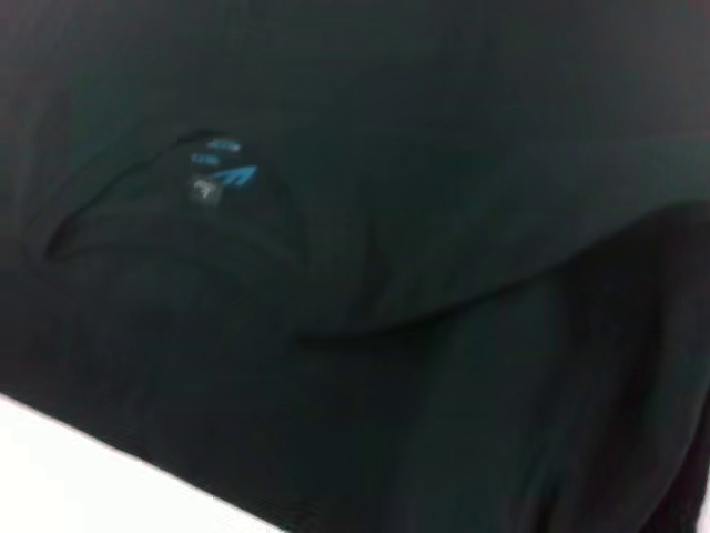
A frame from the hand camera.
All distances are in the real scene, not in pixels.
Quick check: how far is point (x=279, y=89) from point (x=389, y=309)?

14.5 cm

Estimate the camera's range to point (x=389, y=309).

27.4 cm

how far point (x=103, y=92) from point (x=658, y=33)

30.2 cm

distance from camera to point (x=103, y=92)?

40.3 cm

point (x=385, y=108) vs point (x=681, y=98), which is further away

point (x=385, y=108)

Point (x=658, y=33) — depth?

28.1 cm

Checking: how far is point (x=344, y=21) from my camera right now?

35.2 cm

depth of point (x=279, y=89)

35.1 cm

